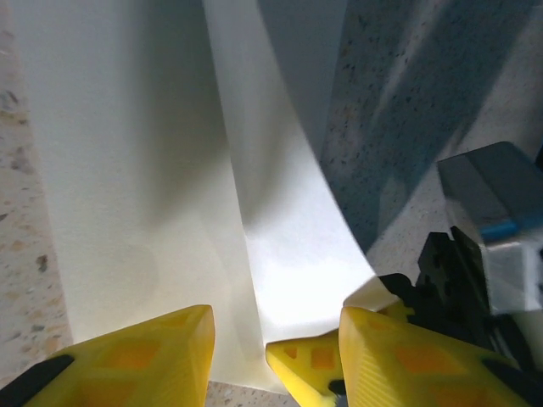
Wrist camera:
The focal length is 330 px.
- what is distance of point (447,26) to the camera
A) 29 centimeters
B) 6 centimeters
C) 17 centimeters
D) 10 centimeters
- C
- Let me check the distance from point (274,189) to point (79,56).
A) 7 centimeters
B) 11 centimeters
C) 17 centimeters
- A
- Checking: how far is point (380,247) from my camera right now?
A) 10 centimeters
B) 21 centimeters
- B
- Work out how far point (105,107) is from point (240,63).
A) 8 centimeters
B) 4 centimeters
C) 17 centimeters
- B
- What's the camera's distance to point (79,56)?
A) 4 centimeters
B) 7 centimeters
- B
- is point (240,63) more distant from the lens than point (274,189)
A) No
B) Yes
- A
- Guess how far point (105,107) is from the lens.
A) 7 centimeters
B) 4 centimeters
- A
